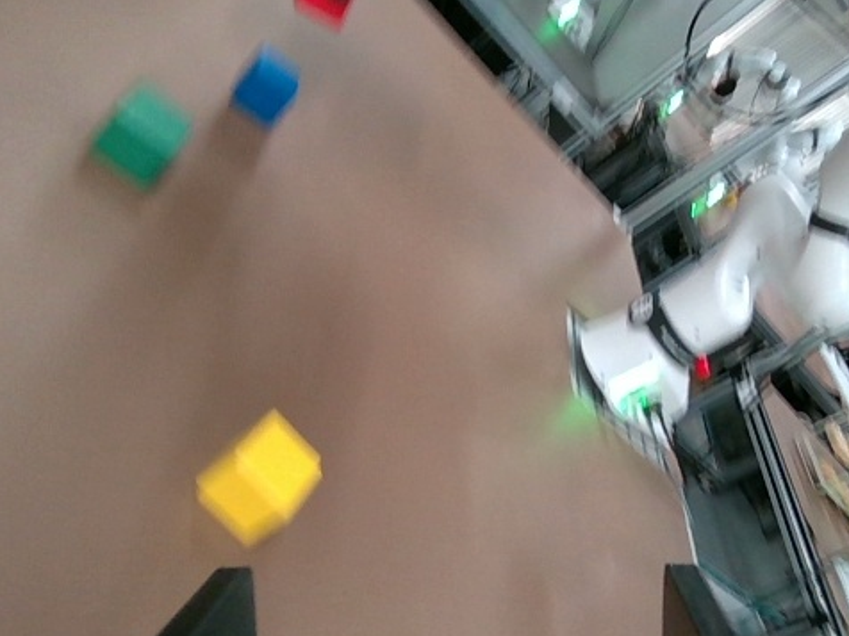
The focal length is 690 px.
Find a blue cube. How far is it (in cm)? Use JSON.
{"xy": [268, 88], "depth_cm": 71.1}
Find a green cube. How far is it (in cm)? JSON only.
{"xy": [145, 132], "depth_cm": 53.1}
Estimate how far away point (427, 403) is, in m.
0.704
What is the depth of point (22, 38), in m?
0.555
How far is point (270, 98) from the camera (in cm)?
71.9
